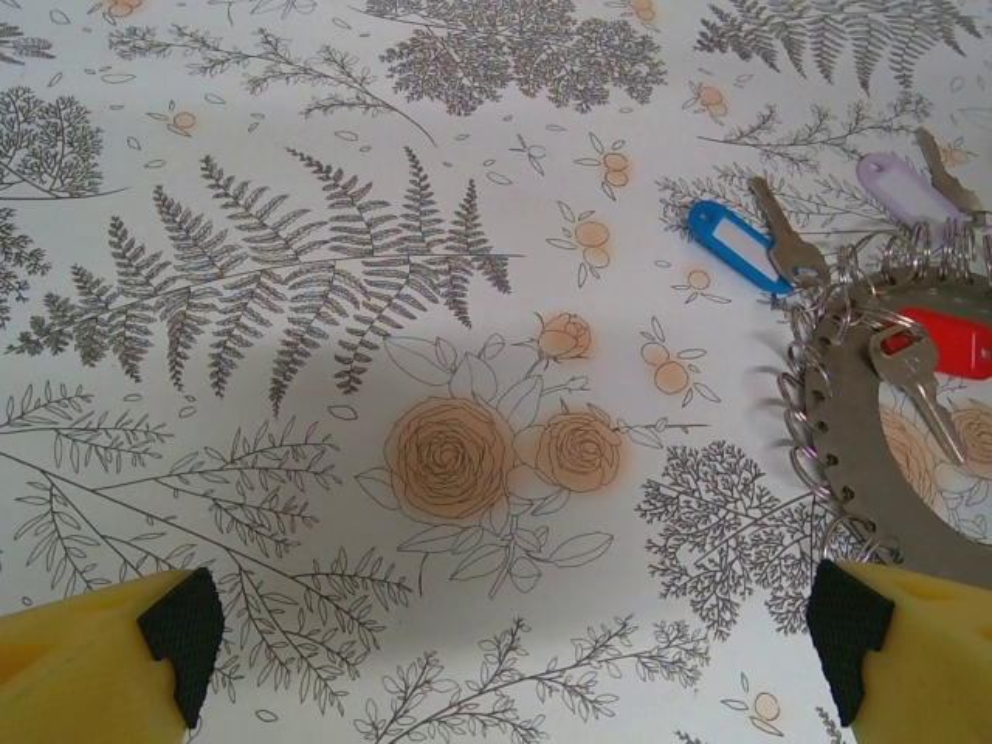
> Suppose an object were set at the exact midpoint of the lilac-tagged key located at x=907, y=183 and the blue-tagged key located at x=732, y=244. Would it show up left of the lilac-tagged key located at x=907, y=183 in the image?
Yes.
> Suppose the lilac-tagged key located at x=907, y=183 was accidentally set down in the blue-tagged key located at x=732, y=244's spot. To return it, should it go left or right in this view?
Right.
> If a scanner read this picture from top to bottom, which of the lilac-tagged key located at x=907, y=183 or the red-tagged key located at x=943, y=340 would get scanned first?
The lilac-tagged key.
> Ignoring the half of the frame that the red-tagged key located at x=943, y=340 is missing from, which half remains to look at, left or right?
Right.
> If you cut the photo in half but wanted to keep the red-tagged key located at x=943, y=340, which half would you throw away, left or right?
Left.
